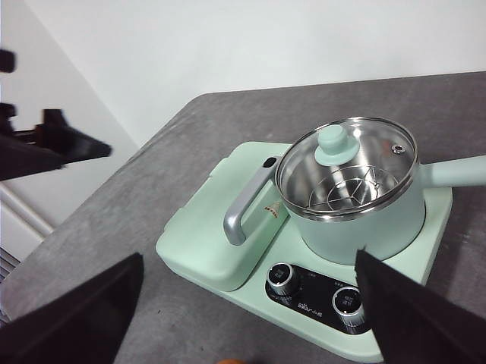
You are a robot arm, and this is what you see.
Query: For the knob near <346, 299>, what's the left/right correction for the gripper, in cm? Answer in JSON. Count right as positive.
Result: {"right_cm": 9.7}
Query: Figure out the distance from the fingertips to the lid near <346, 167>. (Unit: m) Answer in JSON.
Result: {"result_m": 0.267}
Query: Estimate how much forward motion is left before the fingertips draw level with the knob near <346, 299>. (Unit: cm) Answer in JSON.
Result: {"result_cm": 17.4}
